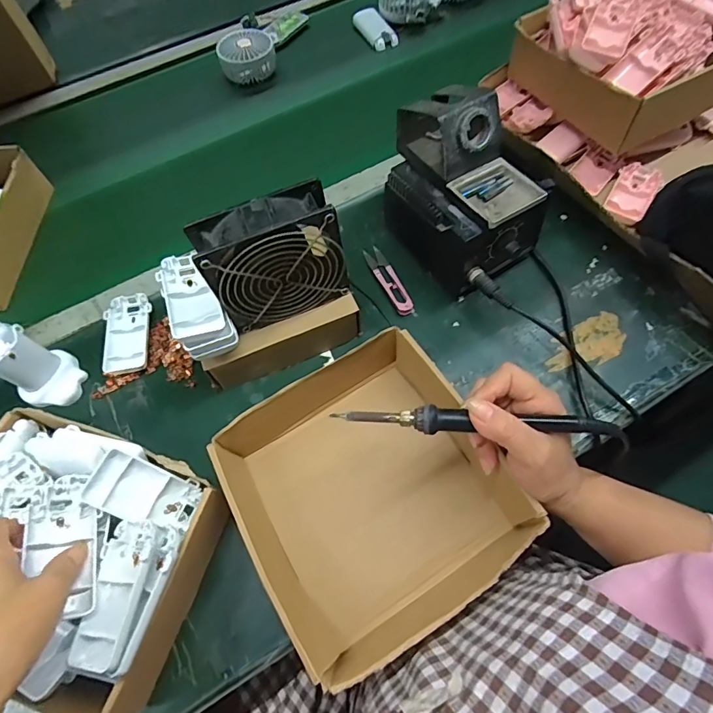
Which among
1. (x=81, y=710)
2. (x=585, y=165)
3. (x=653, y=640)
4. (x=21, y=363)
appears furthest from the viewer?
(x=585, y=165)

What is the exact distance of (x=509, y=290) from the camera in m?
0.514

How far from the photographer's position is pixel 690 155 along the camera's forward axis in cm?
59.9

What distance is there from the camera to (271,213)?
0.359 metres

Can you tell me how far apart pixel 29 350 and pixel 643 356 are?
2.050 feet

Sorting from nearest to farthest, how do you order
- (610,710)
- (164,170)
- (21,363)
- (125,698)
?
1. (610,710)
2. (125,698)
3. (21,363)
4. (164,170)

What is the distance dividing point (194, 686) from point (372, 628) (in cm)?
14.9

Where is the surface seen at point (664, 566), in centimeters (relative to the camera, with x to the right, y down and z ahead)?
(18.4, 12.5, 27.0)

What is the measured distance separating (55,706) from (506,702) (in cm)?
29.9

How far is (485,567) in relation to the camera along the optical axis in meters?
0.402

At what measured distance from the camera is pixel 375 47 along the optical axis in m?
0.755

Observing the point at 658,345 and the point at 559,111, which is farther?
the point at 559,111

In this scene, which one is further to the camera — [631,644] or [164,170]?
[164,170]

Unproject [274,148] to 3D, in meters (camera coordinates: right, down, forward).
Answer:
(-0.129, -0.329, 0.714)

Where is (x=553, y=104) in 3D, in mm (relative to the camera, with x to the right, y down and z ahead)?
(256, -329, 588)

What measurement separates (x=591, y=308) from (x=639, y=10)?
34.7cm

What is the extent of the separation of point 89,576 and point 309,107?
0.651 m

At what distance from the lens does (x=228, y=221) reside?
366mm

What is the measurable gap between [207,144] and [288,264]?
1.384 feet

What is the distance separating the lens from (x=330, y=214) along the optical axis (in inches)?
14.25

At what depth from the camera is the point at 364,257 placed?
549 mm

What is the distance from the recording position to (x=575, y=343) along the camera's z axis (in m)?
0.481

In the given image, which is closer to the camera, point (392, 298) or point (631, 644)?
point (631, 644)
